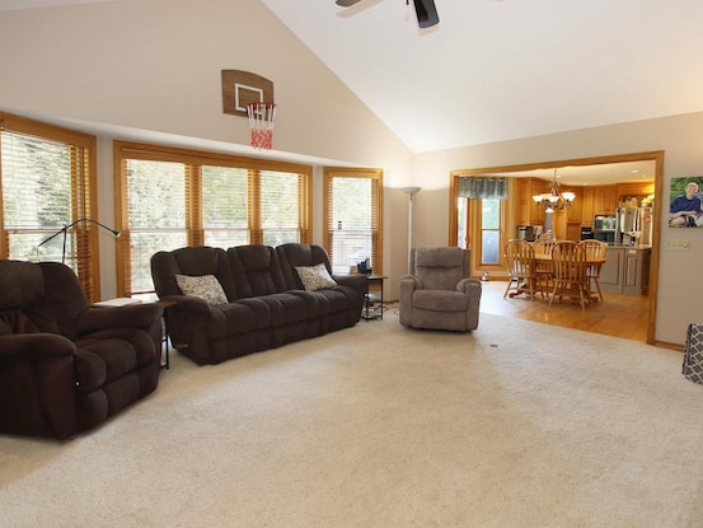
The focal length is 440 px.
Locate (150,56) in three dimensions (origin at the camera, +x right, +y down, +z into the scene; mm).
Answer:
(-1793, -1854, 3983)

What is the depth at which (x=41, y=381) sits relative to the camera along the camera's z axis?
8.42 ft

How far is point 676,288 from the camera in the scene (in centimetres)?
440

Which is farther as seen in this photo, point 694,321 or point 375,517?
point 694,321

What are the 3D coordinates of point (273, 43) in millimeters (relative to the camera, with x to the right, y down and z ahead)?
(-857, -2447, 4897)

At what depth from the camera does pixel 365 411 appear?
299 centimetres

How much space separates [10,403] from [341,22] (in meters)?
4.31

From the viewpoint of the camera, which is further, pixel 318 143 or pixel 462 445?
pixel 318 143

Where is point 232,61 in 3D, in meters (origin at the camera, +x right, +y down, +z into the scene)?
(-1.23, -2.10, 4.58)

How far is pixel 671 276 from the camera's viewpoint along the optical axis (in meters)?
4.43

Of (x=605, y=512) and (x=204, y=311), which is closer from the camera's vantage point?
(x=605, y=512)

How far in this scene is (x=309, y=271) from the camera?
5.31 metres

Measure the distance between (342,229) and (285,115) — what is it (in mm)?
1886

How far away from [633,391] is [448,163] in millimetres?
4069

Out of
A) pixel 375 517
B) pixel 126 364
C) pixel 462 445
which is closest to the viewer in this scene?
pixel 375 517

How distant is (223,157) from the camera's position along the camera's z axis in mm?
5265

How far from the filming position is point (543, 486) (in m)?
2.12

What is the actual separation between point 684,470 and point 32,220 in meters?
4.96

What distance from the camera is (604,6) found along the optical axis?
3469 mm

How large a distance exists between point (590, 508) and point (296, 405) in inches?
74.1

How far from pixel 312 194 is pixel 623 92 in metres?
3.84

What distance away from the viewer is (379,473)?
2259 millimetres

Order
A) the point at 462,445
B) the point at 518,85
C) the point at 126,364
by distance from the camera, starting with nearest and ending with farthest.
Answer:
the point at 462,445, the point at 126,364, the point at 518,85
